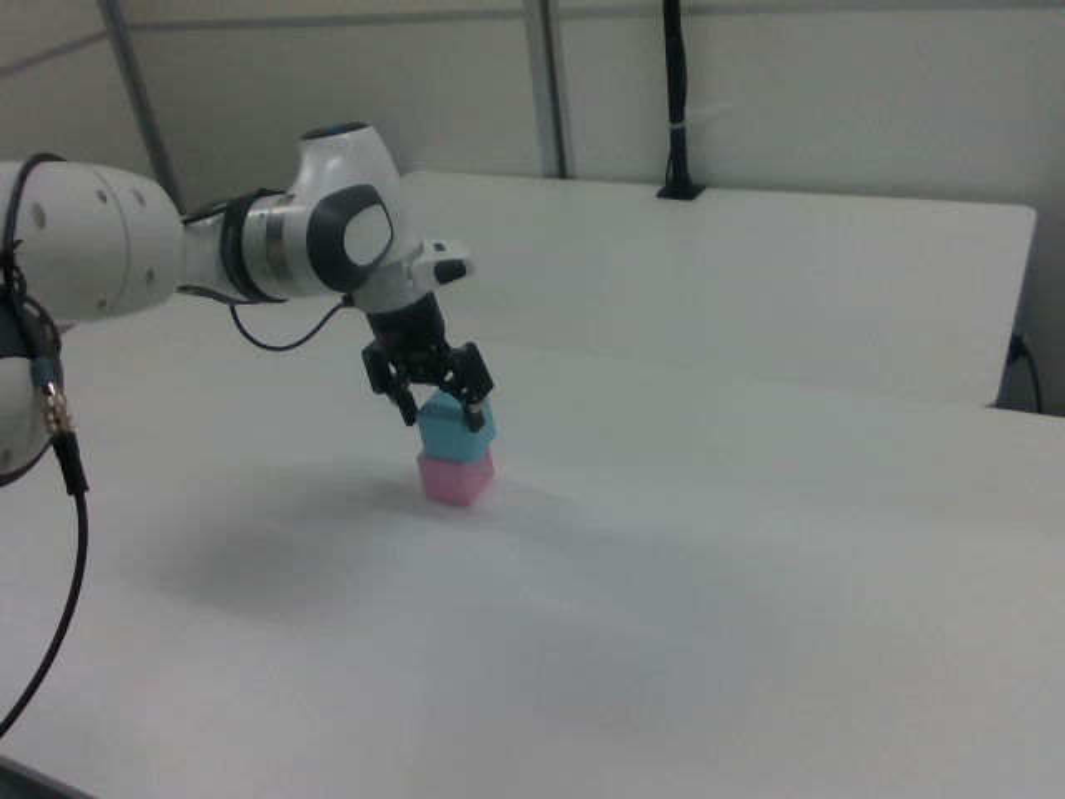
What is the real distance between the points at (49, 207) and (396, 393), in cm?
52.5
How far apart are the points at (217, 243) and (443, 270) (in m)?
0.22
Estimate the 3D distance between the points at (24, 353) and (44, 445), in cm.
5.7
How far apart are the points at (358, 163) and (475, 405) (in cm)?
28.6
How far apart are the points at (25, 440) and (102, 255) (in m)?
0.15
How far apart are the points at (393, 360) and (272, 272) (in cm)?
21.7
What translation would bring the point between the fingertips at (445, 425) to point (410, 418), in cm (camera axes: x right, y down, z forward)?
-4.1, -0.7, 1.6
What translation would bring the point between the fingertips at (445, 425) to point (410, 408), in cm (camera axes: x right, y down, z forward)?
-4.1, -1.9, 1.5
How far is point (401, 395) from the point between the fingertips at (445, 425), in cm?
5.9
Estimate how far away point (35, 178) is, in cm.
63.9
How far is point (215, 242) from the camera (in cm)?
92.0
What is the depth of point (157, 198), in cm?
70.9
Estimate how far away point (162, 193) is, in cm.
72.0
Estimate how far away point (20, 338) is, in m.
0.57
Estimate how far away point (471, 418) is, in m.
1.09
